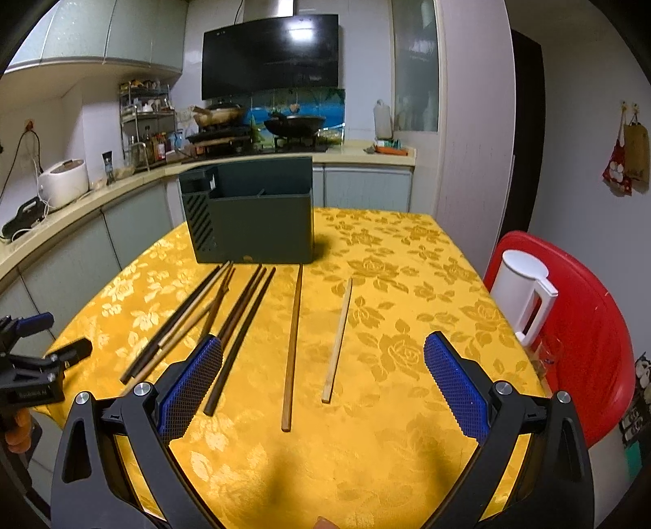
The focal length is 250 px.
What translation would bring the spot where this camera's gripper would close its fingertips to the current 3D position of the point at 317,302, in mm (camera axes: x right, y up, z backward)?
(-8, -9, -189)

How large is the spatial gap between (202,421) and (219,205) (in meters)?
0.29

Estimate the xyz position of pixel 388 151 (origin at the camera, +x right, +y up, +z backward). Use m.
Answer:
(0.295, 0.521, -1.019)

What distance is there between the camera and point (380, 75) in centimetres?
118.4

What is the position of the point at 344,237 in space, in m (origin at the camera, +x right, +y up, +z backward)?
(0.042, 0.059, -0.490)

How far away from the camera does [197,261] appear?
408mm

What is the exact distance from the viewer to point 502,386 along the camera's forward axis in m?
0.06

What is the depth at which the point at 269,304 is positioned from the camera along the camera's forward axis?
315 mm

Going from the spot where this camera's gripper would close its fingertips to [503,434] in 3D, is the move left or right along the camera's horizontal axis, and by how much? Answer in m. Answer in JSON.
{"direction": "right", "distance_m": 0.048}

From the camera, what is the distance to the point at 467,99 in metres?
0.58

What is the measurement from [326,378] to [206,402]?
116mm

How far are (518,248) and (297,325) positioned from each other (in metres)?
0.67

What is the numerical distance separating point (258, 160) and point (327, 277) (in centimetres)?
21.0

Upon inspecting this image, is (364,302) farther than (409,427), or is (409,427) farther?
(364,302)

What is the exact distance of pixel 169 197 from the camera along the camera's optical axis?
1078 millimetres

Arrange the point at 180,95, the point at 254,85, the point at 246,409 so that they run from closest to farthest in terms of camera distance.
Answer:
1. the point at 246,409
2. the point at 254,85
3. the point at 180,95

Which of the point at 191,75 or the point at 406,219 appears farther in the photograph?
the point at 191,75

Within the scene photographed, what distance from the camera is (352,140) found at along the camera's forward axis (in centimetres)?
142.6

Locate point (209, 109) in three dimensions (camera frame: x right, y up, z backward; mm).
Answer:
(-596, 827, -1023)

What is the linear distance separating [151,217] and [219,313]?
39.36 inches

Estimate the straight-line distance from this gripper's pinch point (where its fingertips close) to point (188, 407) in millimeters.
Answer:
78

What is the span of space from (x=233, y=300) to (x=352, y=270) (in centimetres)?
18.1

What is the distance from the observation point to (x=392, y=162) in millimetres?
966

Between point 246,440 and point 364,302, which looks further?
point 364,302

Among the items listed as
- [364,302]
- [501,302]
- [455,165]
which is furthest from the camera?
[455,165]

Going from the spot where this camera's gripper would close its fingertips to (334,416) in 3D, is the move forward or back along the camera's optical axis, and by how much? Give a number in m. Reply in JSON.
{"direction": "forward", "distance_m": 0.055}

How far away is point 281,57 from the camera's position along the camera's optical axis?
41.37 inches
